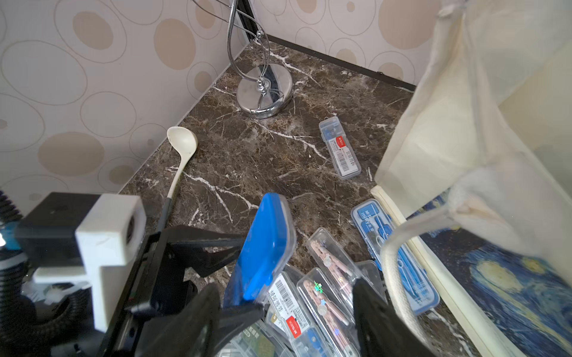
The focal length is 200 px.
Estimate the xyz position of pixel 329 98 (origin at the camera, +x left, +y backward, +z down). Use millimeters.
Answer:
(-101, -450, -166)

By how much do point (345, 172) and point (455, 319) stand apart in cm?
24.2

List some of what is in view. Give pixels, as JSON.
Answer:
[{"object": "white rope handle", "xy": [393, 263]}]

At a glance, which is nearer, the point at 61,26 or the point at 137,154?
the point at 61,26

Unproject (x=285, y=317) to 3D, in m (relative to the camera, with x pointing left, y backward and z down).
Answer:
(0.000, -0.287, 0.188)

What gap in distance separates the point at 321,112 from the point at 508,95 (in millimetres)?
288

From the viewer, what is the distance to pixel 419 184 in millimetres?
206

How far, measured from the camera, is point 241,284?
16.6cm

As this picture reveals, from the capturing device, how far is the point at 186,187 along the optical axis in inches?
18.06

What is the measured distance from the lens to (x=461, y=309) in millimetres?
266

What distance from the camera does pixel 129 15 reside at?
16.17 inches

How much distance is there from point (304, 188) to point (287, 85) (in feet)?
0.783

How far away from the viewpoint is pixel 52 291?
120 mm

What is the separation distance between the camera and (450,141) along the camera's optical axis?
14.6 cm

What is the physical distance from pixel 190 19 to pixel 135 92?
0.218 metres

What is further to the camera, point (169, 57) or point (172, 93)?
point (172, 93)

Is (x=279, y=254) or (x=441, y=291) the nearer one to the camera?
(x=279, y=254)

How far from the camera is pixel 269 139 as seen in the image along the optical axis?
45.0 cm
